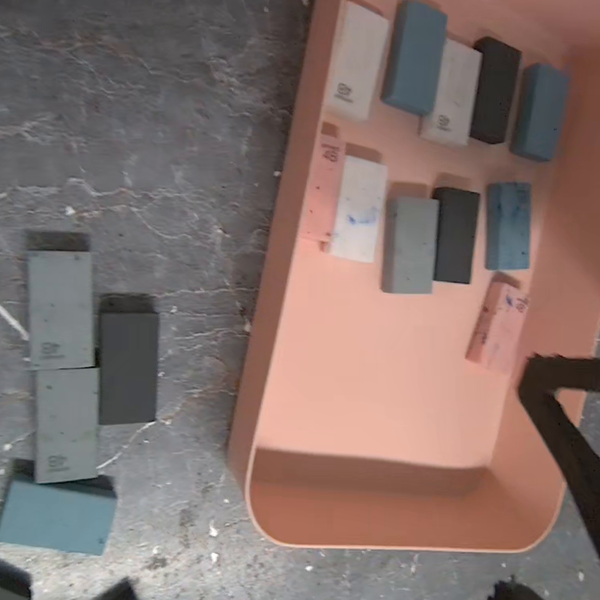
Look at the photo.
(1) Please tell me how long the loose eraser at [57, 313] is. I need it in metres. Roughly is fine.
Solution: 0.05
(2) For my lab report, what is the width of the loose eraser at [57, 313]? I need it in metres. Roughly is fine.
Solution: 0.03
(3) Estimate the camera's range to the loose eraser at [57, 313]. I need it in metres. Roughly is fine.
Solution: 0.21
